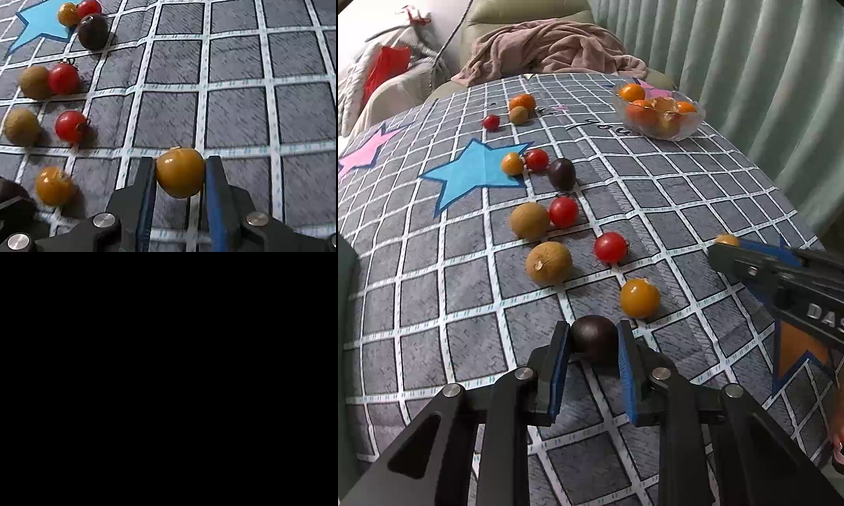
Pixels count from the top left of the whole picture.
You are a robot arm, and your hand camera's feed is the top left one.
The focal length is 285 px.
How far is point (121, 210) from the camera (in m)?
0.084
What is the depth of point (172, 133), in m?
0.155
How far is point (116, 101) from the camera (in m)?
0.178
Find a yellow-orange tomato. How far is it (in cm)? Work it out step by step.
Position in the image: (180, 173)
Opposite edges: (180, 147), (180, 199)
Size in pixels = 199 − 147 = 52 px
Actual size ≈ 2.2 cm
Distance = focal length × actual size ÷ size in pixels = 285 × 2.2 ÷ 52 = 12.1 cm
